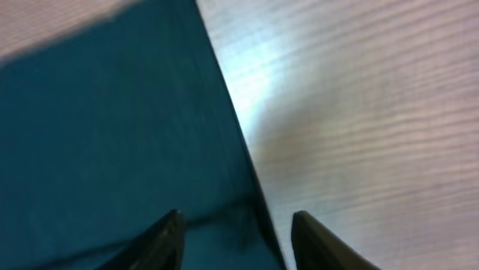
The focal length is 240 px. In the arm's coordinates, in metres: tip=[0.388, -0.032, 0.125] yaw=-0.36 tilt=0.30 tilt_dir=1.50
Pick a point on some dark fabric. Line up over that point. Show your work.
Dark fabric: at (122, 147)
Where the gripper would land: (250, 151)
Offset right in the image ≈ -0.127 m
Offset up in the image ≈ 0.000 m
Image right, in the arm's axes = (cos(yaw), sin(yaw)) = (cos(-0.36), sin(-0.36)) = (0.936, -0.352)
Image up, in the arm's axes = (-sin(yaw), cos(yaw)) = (0.352, 0.936)
Move = offset right × image right + offset up × image up = -0.127 × (0.936, -0.352) + 0.000 × (0.352, 0.936) = (-0.119, 0.045) m
New position = tip + move = (0.388, -0.032) + (-0.119, 0.045) = (0.269, 0.013) m
Length of the move = √((-0.119)² + 0.045²) = 0.127 m
Lined up to begin with (within 0.02 m)? 0.127 ≥ 0.02, so no
